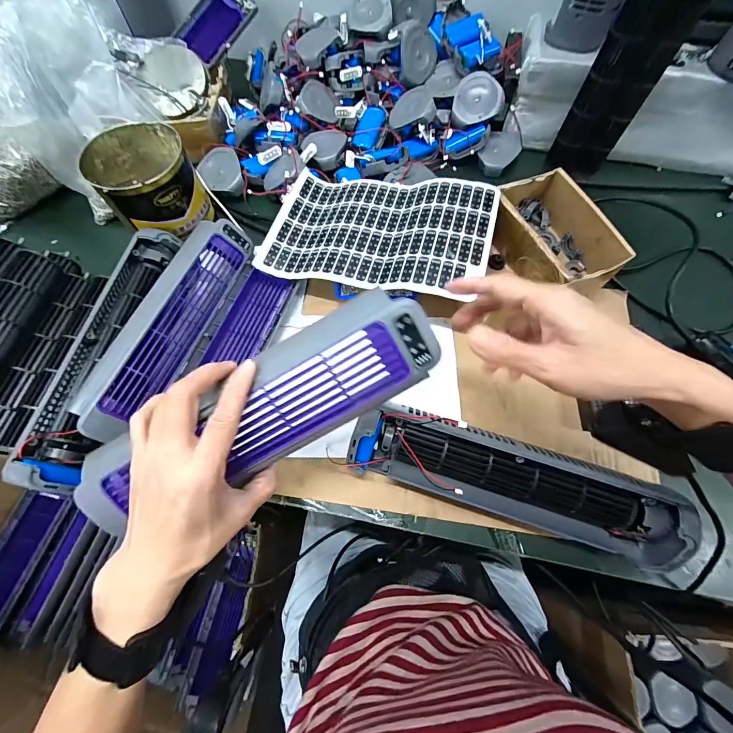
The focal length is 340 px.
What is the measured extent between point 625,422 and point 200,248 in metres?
0.472

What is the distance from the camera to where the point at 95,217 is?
515mm

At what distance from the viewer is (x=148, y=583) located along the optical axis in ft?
0.705

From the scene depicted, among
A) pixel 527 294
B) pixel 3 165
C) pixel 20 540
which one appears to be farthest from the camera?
pixel 20 540

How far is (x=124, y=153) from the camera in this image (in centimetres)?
45.2

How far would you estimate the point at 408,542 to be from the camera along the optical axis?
17.45 inches

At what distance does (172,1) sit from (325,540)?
0.982 metres

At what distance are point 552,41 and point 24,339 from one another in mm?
804

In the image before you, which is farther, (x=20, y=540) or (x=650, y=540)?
(x=20, y=540)

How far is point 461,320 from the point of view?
30.0cm

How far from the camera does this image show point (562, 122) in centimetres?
53.7

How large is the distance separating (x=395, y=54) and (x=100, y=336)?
60.6 cm

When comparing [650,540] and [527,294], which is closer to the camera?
[527,294]

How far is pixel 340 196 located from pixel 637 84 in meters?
0.424

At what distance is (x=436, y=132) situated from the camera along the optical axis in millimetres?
567

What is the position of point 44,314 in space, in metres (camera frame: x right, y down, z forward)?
(-0.381, -0.062, 0.408)

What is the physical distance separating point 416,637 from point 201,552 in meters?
0.217

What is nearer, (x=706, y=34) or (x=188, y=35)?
(x=706, y=34)

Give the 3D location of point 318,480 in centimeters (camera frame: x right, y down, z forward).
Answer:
(-5.2, 12.4, 37.3)

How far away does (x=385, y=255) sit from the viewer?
17.19 inches

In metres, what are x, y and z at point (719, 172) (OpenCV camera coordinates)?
(0.585, -0.322, 0.571)

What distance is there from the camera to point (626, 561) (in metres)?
0.342

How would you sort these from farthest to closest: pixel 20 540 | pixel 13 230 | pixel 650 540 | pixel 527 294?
1. pixel 20 540
2. pixel 13 230
3. pixel 650 540
4. pixel 527 294
